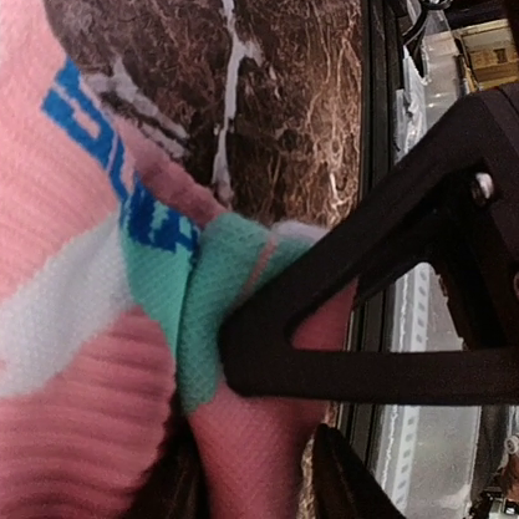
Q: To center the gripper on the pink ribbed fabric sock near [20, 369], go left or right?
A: left
